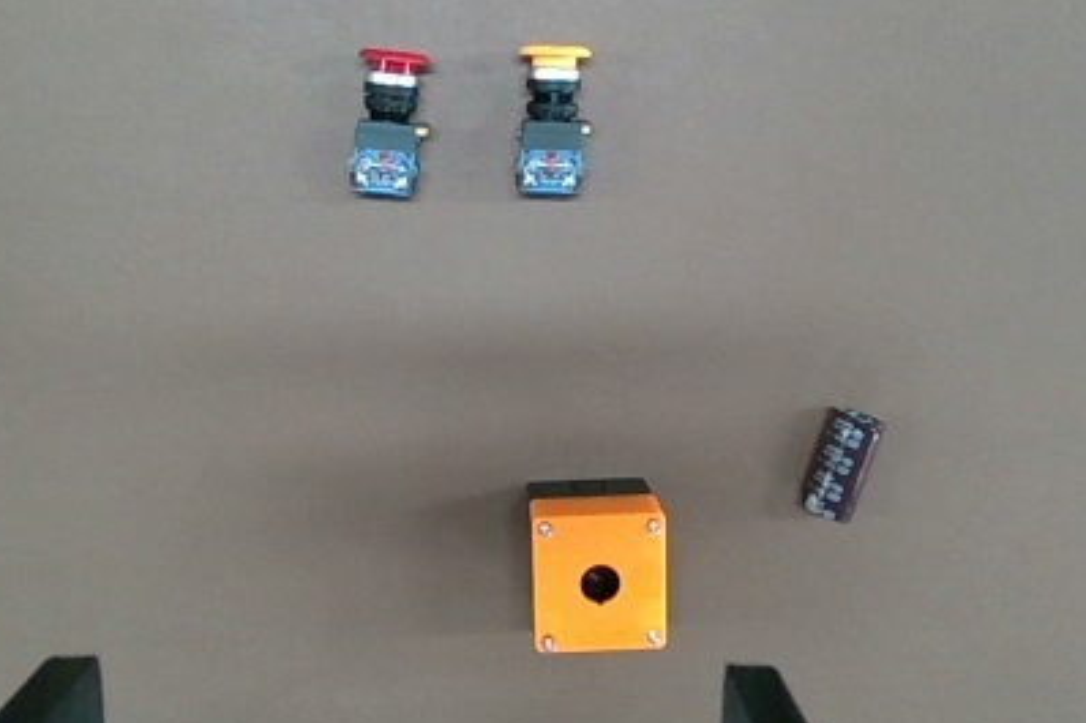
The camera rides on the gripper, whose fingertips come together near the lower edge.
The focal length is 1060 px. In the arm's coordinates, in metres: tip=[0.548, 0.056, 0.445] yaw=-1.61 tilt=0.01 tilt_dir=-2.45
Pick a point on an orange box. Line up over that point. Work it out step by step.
Orange box: at (598, 533)
Going straight down, the gripper lands at: (462, 315)
Offset right in the picture ≈ 0.072 m
Offset up in the picture ≈ -0.111 m
Picture right, in the arm's axes = (cos(yaw), sin(yaw)) = (cos(-1.61), sin(-1.61)) = (-0.039, -0.999)
Picture up, in the arm's axes = (-sin(yaw), cos(yaw)) = (0.999, -0.039)
Move = offset right × picture right + offset up × picture up = 0.072 × (-0.039, -0.999) + (-0.111) × (0.999, -0.039) = (-0.114, -0.068) m
Goal = tip + move = (0.548, 0.056) + (-0.114, -0.068) = (0.434, -0.012) m
Length of the move = √((-0.114)² + (-0.068)²) = 0.133 m
Lined up to begin with (within 0.02 m)? 0.133 ≥ 0.02, so no
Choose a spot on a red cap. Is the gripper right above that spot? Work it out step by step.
Red cap: at (386, 58)
Going straight down, the gripper lands at: (462, 315)
Offset right in the picture ≈ -0.039 m
Offset up in the picture ≈ 0.143 m
Picture right, in the arm's axes = (cos(yaw), sin(yaw)) = (cos(-1.61), sin(-1.61)) = (-0.039, -0.999)
Picture up, in the arm's axes = (-sin(yaw), cos(yaw)) = (0.999, -0.039)
Move = offset right × picture right + offset up × picture up = -0.039 × (-0.039, -0.999) + 0.143 × (0.999, -0.039) = (0.144, 0.033) m
Goal = tip + move = (0.548, 0.056) + (0.144, 0.033) = (0.692, 0.089) m
Length of the move = √(0.144² + 0.033²) = 0.148 m
Lined up (within 0.02 m)? 0.148 ≥ 0.02, so no
